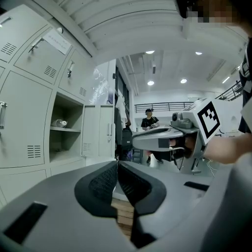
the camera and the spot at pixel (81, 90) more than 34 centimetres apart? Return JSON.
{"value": true}
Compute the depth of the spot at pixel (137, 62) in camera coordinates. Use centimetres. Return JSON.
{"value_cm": 368.0}
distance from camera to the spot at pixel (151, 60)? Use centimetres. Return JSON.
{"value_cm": 340.9}
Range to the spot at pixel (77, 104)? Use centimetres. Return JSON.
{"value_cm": 51.0}
